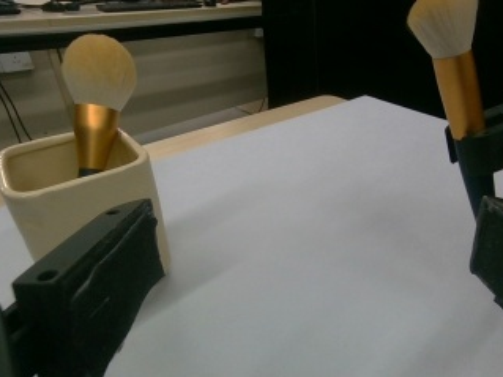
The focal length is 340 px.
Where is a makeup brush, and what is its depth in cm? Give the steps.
Pixel: (98, 63)
Opposite edges: (93, 35), (111, 147)
Apparent span = sqrt((111 - 93)**2 + (147 - 35)**2) = 113 px
Physical span ~ 7.8 cm
Distance from the camera = focal length * physical span / apparent span = 340 * 7.8 / 113 = 23.5 cm
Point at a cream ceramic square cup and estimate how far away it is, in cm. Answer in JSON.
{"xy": [54, 201], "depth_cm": 19.1}
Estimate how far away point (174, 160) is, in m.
0.450
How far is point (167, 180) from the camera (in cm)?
40.7
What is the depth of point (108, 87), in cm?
23.9
